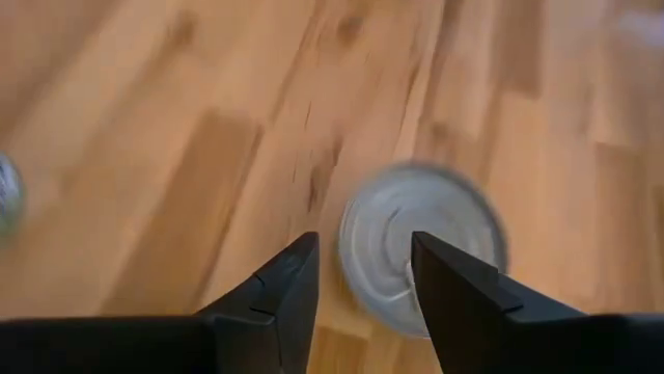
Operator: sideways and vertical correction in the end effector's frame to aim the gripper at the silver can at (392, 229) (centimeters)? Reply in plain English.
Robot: The sideways and vertical offset from the gripper's axis to the silver can at (392, 229) is 1.6 centimeters right and 2.2 centimeters down.
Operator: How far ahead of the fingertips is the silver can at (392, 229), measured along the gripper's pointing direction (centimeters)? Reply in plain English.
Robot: Moving straight along its axis, the tool tip reaches the level of the silver can at (392, 229) after 5.5 centimeters.
